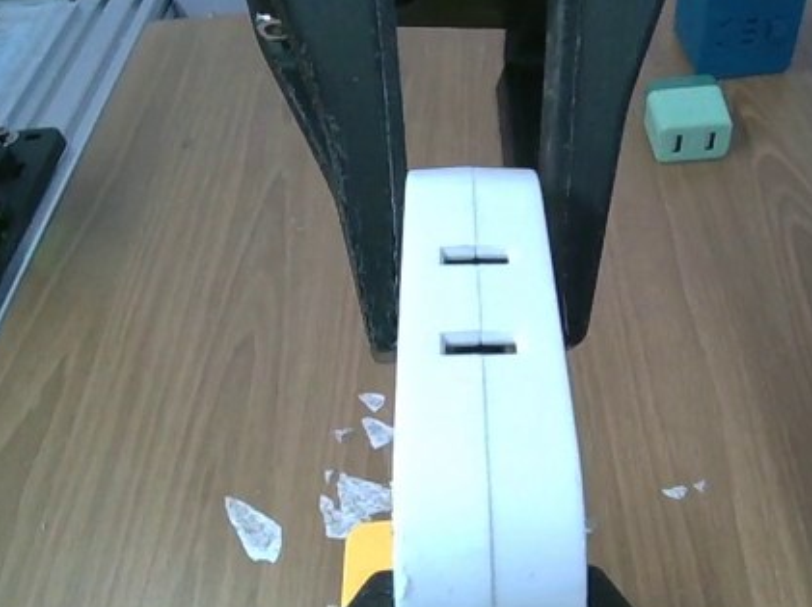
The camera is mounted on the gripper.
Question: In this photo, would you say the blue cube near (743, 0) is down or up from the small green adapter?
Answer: up

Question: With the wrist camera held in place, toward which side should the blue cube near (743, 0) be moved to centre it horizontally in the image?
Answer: left

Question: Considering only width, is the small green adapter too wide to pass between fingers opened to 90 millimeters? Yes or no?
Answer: no

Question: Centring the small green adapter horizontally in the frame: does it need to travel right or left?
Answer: left

